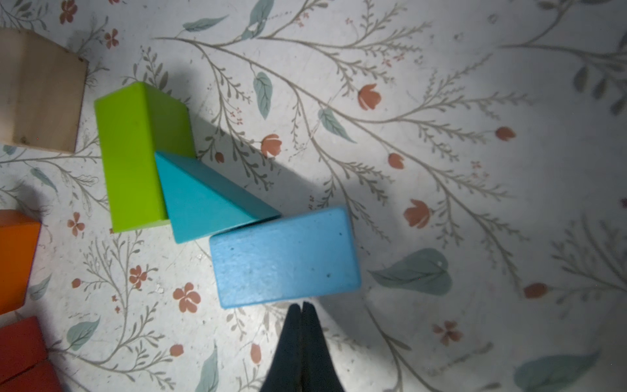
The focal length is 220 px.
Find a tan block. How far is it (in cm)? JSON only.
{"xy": [42, 71], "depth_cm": 12.3}
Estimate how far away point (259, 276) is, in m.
0.085
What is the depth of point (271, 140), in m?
0.117
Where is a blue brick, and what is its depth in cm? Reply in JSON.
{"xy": [284, 259], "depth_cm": 8.3}
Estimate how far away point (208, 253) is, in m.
0.123
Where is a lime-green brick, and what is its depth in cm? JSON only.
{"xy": [142, 120], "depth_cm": 9.8}
